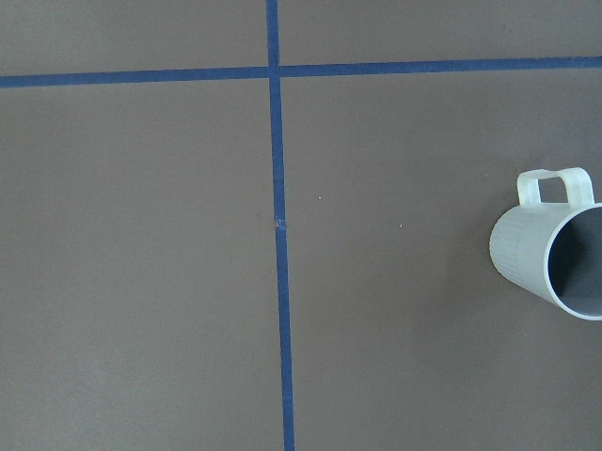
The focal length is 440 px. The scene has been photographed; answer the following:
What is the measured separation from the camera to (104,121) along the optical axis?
38.8cm

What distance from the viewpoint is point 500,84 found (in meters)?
0.389

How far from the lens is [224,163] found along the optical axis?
0.393 metres

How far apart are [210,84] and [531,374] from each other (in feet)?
1.316

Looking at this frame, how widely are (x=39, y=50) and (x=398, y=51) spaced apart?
316 millimetres

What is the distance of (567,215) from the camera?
1.007 feet

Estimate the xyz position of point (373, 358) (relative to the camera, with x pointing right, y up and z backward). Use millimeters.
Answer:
(68, -122, -411)

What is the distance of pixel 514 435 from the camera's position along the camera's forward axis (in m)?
0.419

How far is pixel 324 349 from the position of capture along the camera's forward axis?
16.11 inches

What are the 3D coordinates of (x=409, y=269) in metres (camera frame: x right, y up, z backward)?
(0.100, -0.038, -0.403)

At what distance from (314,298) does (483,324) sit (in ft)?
0.526

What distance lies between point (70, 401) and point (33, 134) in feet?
0.816

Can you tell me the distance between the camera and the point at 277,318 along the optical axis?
406 millimetres

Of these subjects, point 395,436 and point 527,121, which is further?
point 395,436

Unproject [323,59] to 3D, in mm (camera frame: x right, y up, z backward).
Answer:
(19, 149, -385)

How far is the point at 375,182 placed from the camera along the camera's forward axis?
15.59 inches

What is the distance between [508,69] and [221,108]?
25.7 cm

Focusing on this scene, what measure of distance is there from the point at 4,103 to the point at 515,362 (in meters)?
0.524

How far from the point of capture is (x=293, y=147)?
1.287 feet
